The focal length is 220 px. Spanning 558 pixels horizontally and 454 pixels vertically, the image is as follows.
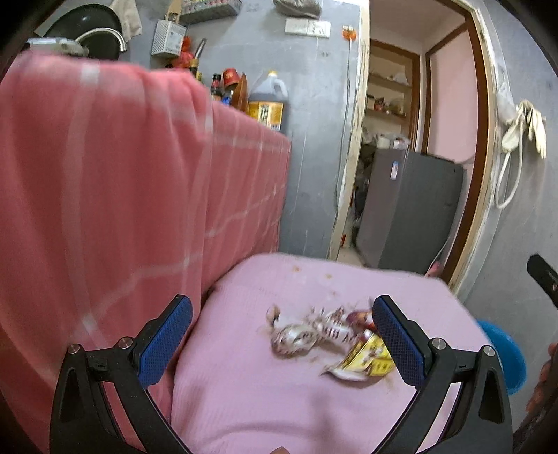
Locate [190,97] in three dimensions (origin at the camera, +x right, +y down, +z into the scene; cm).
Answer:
(-5.6, -8.6, 10.5)

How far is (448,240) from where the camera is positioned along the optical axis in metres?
1.050

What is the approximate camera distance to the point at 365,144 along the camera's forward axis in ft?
5.225

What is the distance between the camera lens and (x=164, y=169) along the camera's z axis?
10.4 centimetres

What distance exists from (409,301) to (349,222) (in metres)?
1.429

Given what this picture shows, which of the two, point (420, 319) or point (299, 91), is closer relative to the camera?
point (420, 319)

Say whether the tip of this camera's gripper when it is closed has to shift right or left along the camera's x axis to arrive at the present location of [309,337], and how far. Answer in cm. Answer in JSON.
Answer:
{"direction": "right", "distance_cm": 3.0}

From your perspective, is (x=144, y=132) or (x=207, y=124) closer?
(x=144, y=132)

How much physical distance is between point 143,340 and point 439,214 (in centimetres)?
142.7

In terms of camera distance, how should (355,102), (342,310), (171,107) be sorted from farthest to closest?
(355,102)
(342,310)
(171,107)

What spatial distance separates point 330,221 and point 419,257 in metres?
0.816

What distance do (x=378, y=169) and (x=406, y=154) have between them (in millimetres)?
360

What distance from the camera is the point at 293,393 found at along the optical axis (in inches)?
6.13

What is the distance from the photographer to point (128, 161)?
78 mm

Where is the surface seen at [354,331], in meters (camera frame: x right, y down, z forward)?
(0.080, 0.103, 0.205)

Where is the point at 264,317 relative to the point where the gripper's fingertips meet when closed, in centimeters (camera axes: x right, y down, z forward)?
(-1.9, 6.4, 11.5)

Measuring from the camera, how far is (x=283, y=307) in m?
0.267

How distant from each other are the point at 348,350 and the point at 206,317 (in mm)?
174

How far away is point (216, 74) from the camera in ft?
1.948

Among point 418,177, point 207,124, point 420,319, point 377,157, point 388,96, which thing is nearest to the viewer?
point 207,124

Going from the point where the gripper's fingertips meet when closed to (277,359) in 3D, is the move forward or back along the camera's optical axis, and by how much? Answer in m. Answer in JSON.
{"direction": "forward", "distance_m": 0.063}

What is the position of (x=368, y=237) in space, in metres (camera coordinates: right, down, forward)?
(0.617, 0.009, 1.406)

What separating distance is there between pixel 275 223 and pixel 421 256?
106.3 cm

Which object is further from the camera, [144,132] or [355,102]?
[355,102]

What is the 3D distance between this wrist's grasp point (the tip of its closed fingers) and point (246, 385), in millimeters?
109

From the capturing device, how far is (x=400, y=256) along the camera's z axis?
1.173 metres

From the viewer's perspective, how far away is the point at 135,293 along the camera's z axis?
109 millimetres
